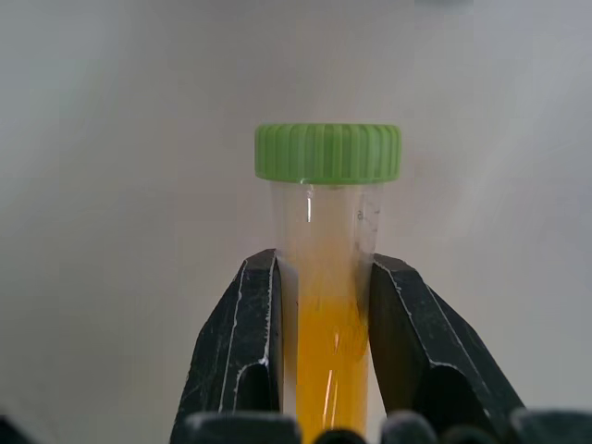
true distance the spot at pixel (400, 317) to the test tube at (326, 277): 20mm
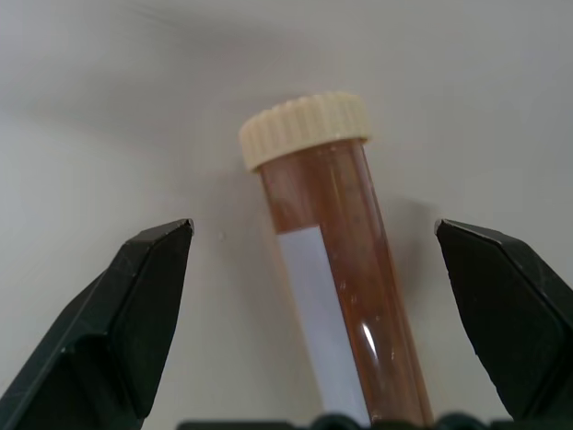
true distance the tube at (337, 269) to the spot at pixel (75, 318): 56mm
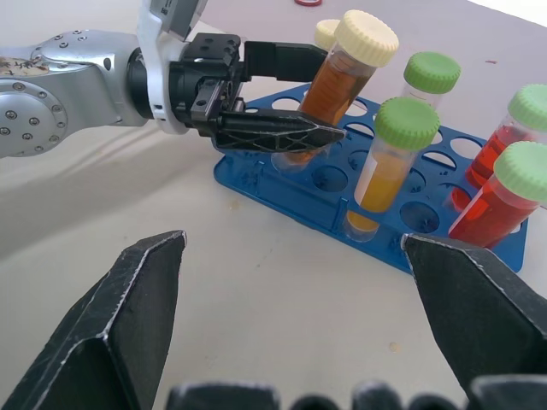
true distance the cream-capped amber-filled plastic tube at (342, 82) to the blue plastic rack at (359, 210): 90mm
